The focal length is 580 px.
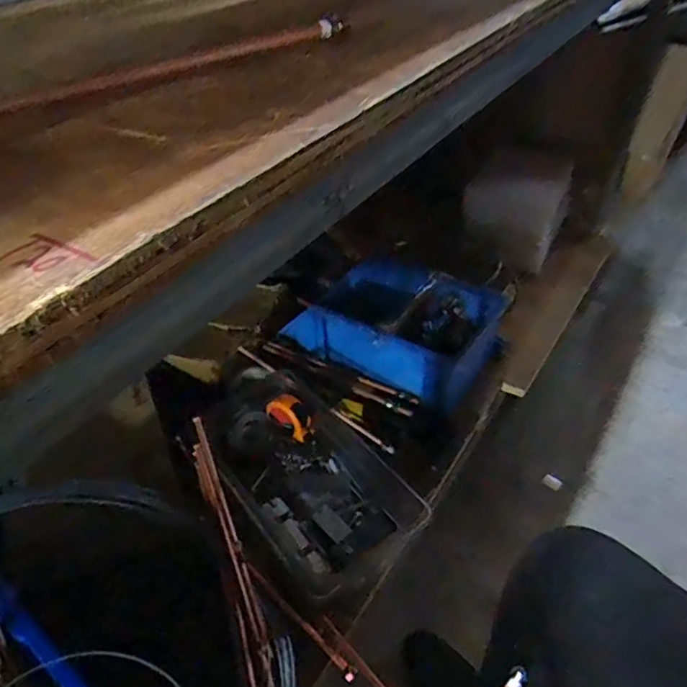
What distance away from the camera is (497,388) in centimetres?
101.5

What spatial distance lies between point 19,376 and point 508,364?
94.7 centimetres

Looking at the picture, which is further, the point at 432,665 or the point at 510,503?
the point at 510,503

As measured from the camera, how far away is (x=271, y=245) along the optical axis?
0.230 metres

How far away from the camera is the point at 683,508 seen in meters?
1.084

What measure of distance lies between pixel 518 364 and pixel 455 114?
76.7 centimetres

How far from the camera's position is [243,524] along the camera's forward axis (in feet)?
2.262

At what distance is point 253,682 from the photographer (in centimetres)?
60.3

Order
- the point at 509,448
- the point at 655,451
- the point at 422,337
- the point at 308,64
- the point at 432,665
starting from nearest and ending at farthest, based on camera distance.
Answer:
the point at 308,64
the point at 432,665
the point at 422,337
the point at 509,448
the point at 655,451

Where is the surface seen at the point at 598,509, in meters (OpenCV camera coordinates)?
(0.474, 0.309, 1.071)

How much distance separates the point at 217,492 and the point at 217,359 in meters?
0.305

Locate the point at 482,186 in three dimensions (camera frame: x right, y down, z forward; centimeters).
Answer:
(27.8, -31.3, 114.9)

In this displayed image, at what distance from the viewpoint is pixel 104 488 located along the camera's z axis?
2.238 ft

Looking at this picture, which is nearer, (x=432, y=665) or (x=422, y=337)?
(x=432, y=665)

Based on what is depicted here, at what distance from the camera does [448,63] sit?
0.292 m

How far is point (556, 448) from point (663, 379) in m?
0.518

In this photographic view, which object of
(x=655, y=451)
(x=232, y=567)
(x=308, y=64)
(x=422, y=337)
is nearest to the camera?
(x=308, y=64)

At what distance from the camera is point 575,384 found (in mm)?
1240

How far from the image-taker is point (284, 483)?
782 mm

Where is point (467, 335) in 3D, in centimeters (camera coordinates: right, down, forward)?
(21.2, -1.4, 98.4)

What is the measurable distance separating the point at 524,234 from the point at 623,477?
530 millimetres

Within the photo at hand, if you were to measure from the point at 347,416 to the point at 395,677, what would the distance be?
0.372 m

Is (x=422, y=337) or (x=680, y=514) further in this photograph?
(x=680, y=514)
